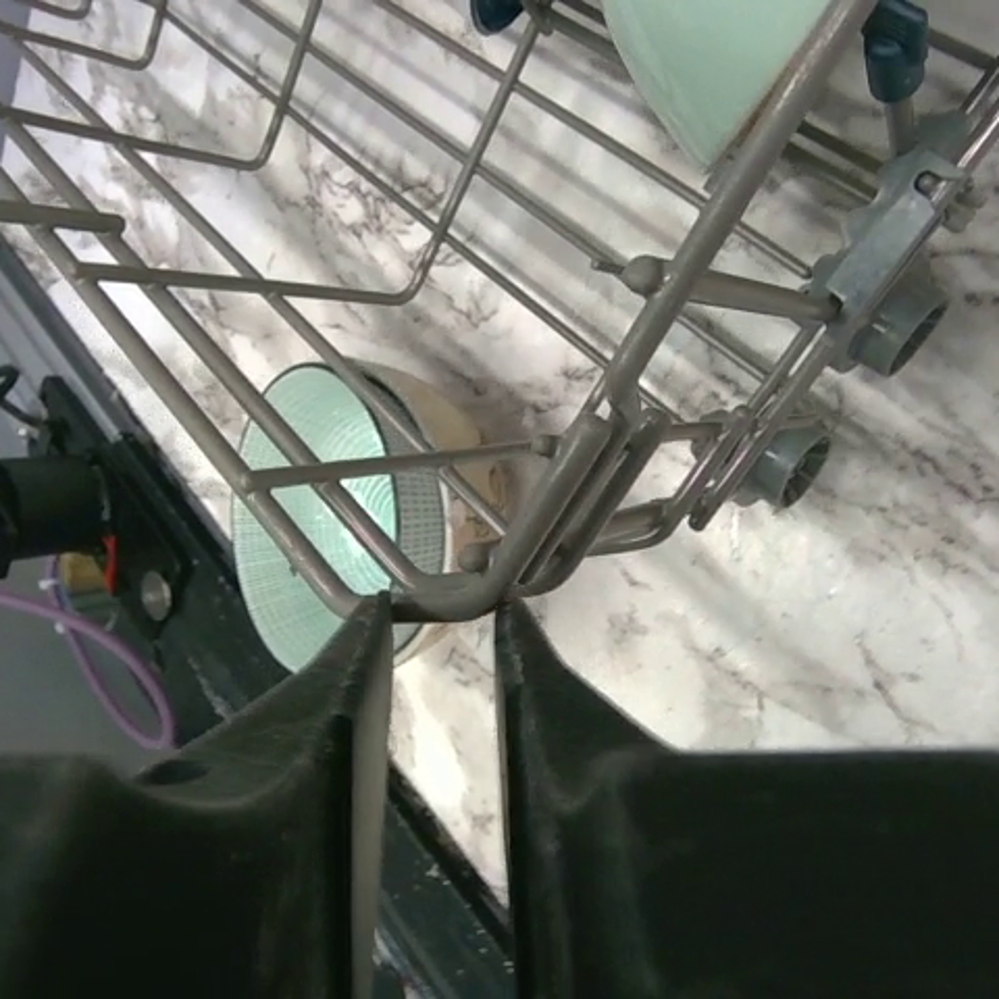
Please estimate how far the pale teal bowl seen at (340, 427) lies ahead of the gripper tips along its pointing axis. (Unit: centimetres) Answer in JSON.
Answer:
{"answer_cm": 12}
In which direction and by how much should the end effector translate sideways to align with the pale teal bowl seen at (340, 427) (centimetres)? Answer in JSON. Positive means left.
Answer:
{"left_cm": 4}
